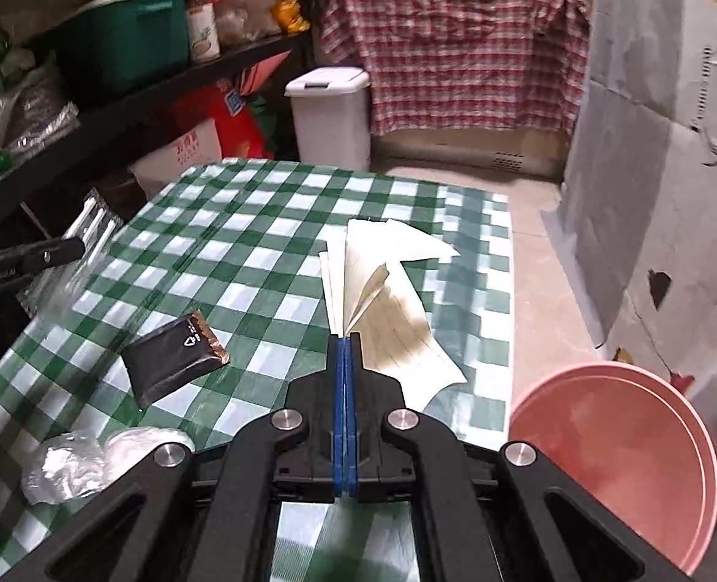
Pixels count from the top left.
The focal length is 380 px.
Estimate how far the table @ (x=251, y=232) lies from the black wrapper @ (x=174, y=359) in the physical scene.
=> I'd say 18.7 cm.
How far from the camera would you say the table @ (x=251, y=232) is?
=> Approximately 41.7 cm.
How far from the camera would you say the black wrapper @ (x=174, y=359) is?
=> I'd say 28.1 cm.
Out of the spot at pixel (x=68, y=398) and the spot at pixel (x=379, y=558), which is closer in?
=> The spot at pixel (x=379, y=558) is nearer.
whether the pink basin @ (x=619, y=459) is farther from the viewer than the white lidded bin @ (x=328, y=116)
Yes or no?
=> no
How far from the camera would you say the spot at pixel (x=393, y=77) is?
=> 95.9 cm from the camera.
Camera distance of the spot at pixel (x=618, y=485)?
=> 32.1 cm or so.
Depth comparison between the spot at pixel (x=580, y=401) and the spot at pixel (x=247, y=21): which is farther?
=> The spot at pixel (x=247, y=21) sits farther back.
